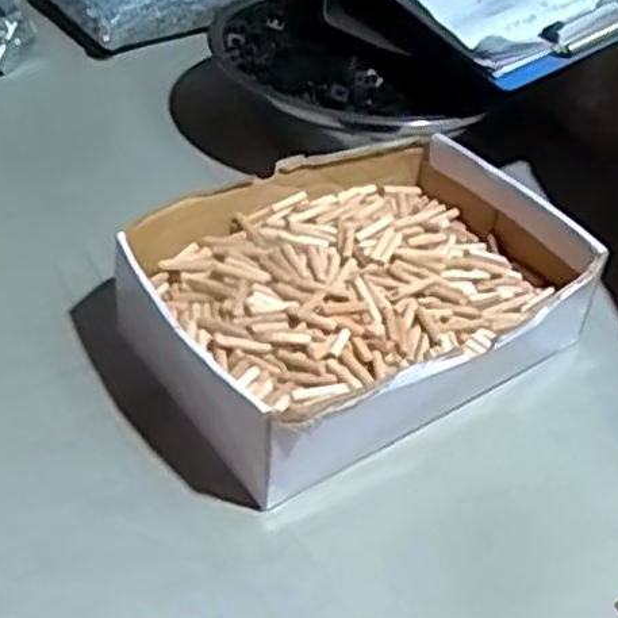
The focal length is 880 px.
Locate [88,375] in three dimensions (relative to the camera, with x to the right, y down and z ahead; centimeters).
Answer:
(-12.0, 3.6, 48.7)

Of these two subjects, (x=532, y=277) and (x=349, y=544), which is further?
(x=532, y=277)

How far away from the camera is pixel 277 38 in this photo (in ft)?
2.188

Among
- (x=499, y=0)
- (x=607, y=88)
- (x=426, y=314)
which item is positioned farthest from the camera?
(x=607, y=88)

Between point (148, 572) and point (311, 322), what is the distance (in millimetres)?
154

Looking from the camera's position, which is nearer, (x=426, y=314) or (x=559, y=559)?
(x=559, y=559)

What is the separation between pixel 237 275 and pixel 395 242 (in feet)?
0.333

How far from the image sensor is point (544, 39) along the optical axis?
57.1 centimetres

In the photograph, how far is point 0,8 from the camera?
2.331ft

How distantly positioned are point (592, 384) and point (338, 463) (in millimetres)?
165

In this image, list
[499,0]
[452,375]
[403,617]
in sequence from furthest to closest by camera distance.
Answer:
[499,0] → [452,375] → [403,617]

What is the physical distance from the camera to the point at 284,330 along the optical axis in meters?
0.475

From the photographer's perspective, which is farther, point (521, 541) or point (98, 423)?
point (98, 423)

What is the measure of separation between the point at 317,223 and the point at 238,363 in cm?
11.8

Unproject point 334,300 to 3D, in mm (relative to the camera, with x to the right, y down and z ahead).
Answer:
(14, -5, 487)

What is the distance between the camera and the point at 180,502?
1.391 feet

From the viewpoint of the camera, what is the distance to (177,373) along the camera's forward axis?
0.456 m

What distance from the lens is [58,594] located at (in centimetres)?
38.9

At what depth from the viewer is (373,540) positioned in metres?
0.411

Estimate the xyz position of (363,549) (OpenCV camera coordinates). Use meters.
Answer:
(0.025, 0.111, 0.407)

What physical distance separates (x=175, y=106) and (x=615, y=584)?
20.30 inches

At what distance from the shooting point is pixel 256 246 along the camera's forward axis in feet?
1.703

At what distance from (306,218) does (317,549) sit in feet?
0.704
